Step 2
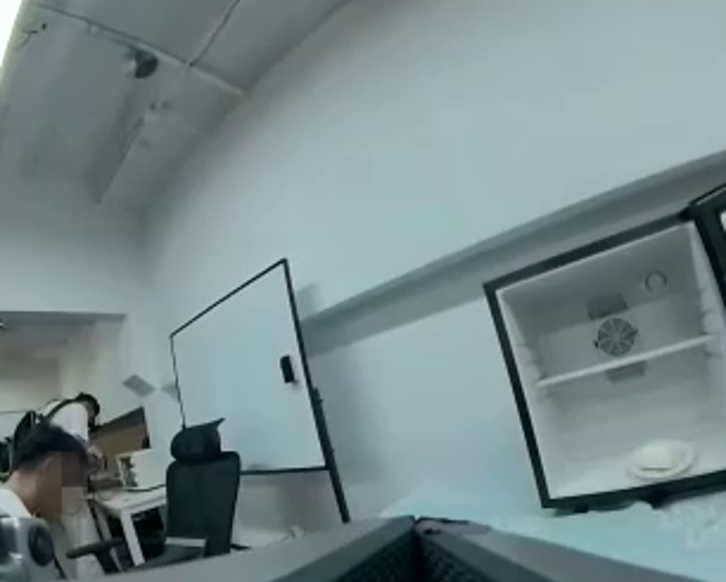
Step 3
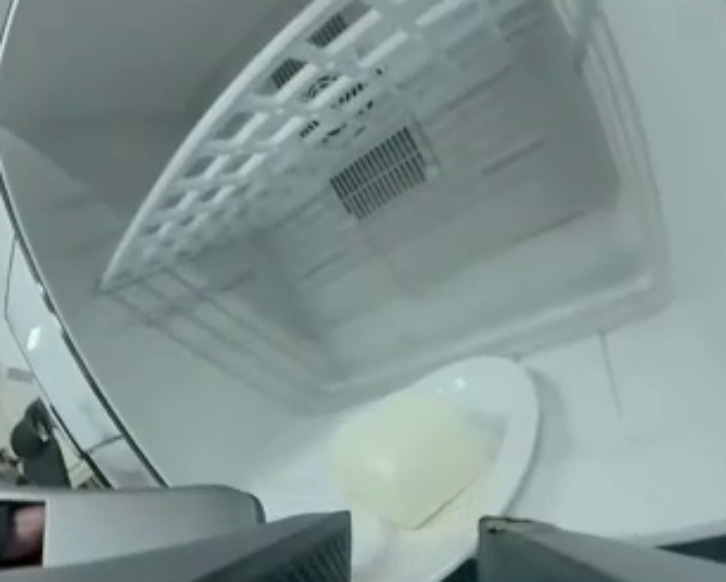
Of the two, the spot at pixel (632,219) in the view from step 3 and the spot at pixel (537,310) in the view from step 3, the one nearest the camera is the spot at pixel (632,219) in the view from step 3.
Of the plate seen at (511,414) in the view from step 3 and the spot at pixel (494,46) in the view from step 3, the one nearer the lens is the plate seen at (511,414) in the view from step 3.
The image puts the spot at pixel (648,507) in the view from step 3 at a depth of 0.3ft.
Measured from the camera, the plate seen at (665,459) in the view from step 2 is 1.4ft away.
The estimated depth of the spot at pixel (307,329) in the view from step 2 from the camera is 5.9ft.
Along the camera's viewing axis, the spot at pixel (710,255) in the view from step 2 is 1.3ft out.
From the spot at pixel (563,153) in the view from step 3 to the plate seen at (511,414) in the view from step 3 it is 0.6ft.
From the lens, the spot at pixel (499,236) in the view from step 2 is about 3.8ft away.
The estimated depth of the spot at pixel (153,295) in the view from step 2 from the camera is 9.1ft.
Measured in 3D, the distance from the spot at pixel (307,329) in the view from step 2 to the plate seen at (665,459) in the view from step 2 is 5.1ft.
